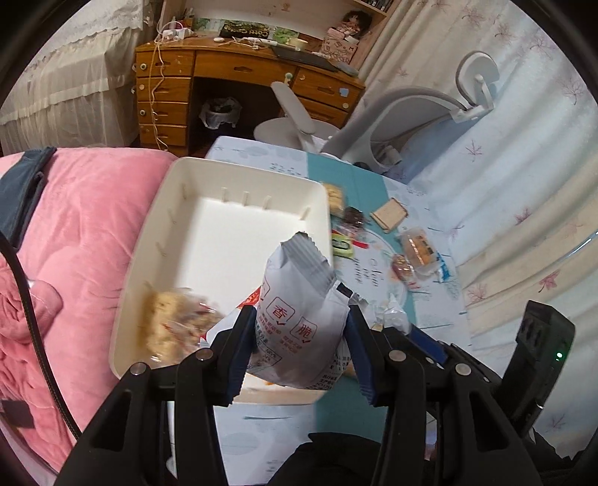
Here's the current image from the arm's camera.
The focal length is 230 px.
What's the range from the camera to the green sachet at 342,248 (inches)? 15.9 in.
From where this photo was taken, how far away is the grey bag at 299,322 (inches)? 3.7 in.
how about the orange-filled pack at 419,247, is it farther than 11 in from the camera Yep.
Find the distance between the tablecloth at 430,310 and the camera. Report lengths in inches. 17.2 in.
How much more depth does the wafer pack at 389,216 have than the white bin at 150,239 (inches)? 9.8 in.
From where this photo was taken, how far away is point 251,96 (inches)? 50.3 in.
